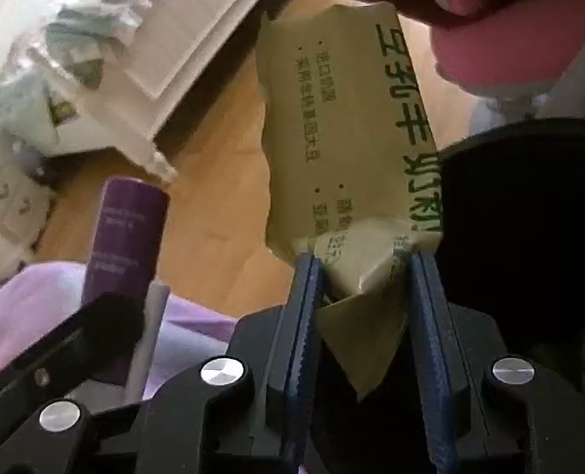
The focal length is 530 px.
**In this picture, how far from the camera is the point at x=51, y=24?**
1.617 meters

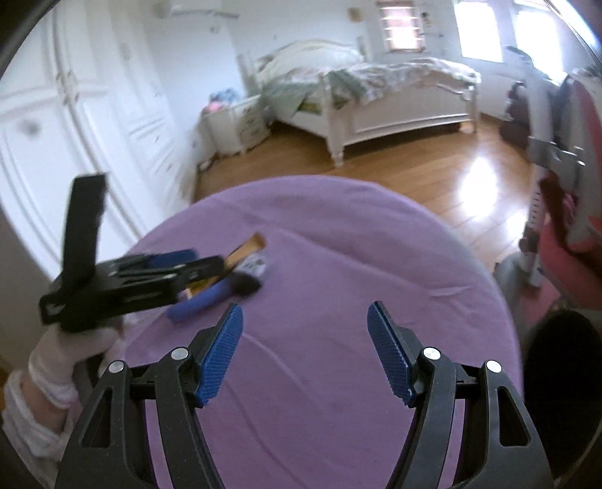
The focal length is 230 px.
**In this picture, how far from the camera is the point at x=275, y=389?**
0.148 meters

